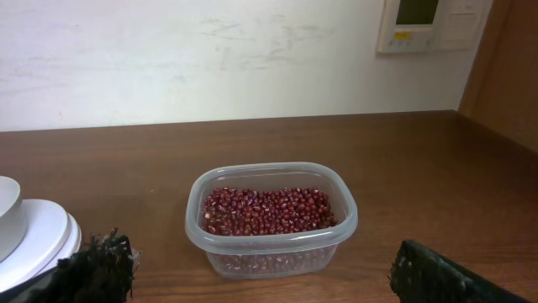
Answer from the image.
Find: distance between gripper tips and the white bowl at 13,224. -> roughly 11.1 in
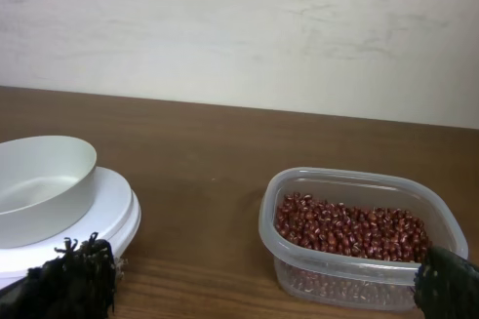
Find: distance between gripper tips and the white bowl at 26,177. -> roughly 13.1 in
